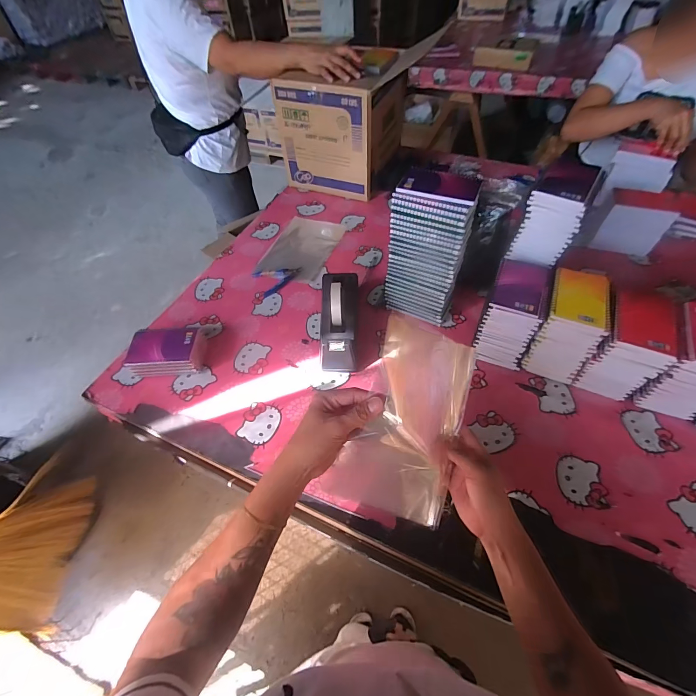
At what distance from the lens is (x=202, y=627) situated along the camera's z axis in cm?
33.4

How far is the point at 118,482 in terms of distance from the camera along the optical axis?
1441mm

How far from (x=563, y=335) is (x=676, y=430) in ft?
0.87

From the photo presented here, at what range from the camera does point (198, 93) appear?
1261 millimetres

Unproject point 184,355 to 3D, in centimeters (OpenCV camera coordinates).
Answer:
(-32.6, 1.4, 70.1)

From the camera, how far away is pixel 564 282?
0.63 meters

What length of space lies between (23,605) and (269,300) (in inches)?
48.08

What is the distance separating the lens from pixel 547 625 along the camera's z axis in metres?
0.36

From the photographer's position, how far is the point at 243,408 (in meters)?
0.68

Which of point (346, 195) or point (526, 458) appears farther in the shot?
point (346, 195)

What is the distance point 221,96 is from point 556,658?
68.53 inches

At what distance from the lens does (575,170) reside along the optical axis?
1.975 ft

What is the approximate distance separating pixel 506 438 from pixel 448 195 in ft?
1.41

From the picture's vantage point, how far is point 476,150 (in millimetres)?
2105

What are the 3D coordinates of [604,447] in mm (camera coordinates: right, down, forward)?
(438, 169, 601)

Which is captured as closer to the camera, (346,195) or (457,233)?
(457,233)

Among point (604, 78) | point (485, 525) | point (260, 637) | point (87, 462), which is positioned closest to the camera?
point (485, 525)

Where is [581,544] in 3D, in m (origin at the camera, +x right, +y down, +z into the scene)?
(0.349, 0.293, 0.525)

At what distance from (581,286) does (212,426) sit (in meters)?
0.71

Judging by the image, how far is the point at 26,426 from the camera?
5.586ft

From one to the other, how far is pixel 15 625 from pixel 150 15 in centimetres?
189.5

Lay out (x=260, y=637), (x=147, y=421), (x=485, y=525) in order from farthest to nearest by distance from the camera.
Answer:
(x=260, y=637)
(x=147, y=421)
(x=485, y=525)

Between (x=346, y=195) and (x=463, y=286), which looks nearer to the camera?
(x=463, y=286)
